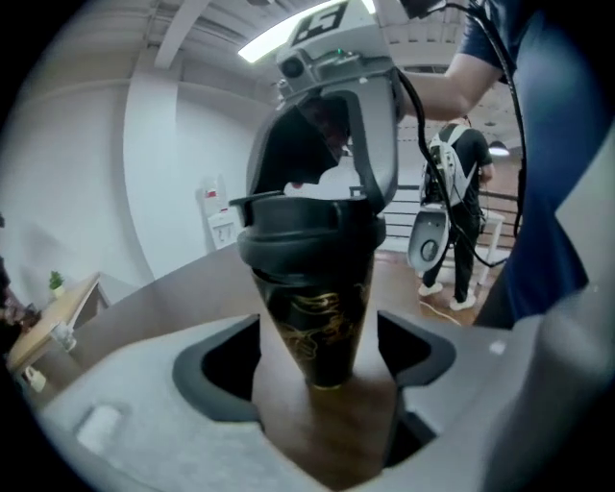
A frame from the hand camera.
Estimate the camera's range to point (405,169). Reply in plain English. Somewhere near 446 cm.
Which of the two, point (218,190) or point (365,164), is further from the camera? Reply in plain English. Point (218,190) is the more distant one.
Which sits closer to the camera, point (204,265) or point (221,233), in this frame? Reply in plain English. It's point (204,265).
Let me know the depth of point (345,180). Reply in plain English. 374 cm from the camera.
Estimate the camera's range to point (283,231). Reply in plain English. Looks like 9 cm.
If I drew a straight line from point (365,164) to point (221,233), how long would it be? Reply in plain English. Estimated: 162 cm.
